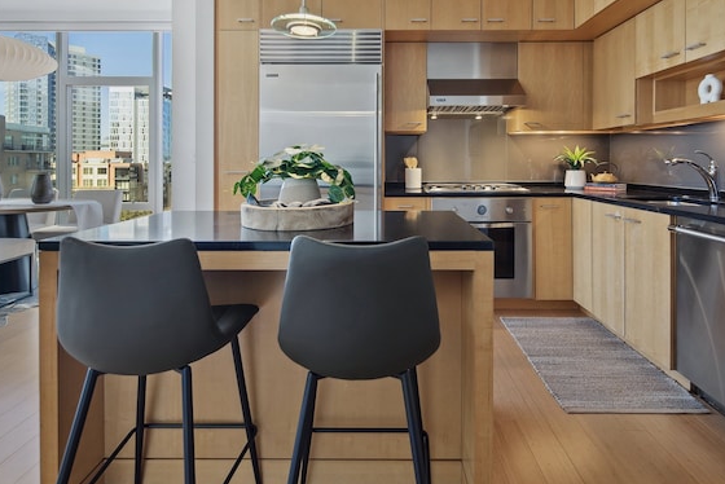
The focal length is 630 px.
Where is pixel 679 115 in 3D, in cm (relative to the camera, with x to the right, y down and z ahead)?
(175, -70, 344)

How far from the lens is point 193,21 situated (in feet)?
15.0

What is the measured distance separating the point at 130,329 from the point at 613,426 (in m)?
1.96

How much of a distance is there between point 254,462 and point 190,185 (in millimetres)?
2969

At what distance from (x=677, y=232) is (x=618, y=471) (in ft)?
4.01

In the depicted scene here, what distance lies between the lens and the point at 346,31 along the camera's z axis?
4434mm

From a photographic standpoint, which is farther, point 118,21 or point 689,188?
point 118,21

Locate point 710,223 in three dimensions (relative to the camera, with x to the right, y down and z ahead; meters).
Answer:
(1.45, -0.08, 2.58)

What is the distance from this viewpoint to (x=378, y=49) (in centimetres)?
445

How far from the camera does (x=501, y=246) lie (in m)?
4.57

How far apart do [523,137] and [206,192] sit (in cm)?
257

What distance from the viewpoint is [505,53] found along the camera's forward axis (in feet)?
15.9

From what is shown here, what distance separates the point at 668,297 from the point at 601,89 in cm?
209

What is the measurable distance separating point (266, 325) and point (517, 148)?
3614 mm

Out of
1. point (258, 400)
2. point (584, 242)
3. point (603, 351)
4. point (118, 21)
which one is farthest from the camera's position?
point (118, 21)

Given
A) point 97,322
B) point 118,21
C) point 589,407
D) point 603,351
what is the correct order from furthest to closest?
point 118,21 → point 603,351 → point 589,407 → point 97,322

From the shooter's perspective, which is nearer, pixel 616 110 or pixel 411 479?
pixel 411 479

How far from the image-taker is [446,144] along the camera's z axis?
518 cm

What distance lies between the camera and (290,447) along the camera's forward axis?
83.4 inches

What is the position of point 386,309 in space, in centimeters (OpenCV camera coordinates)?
(6, 17, 155)

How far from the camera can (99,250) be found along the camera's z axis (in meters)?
1.59

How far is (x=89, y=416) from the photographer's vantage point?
2033 millimetres

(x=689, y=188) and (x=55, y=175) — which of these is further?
(x=55, y=175)
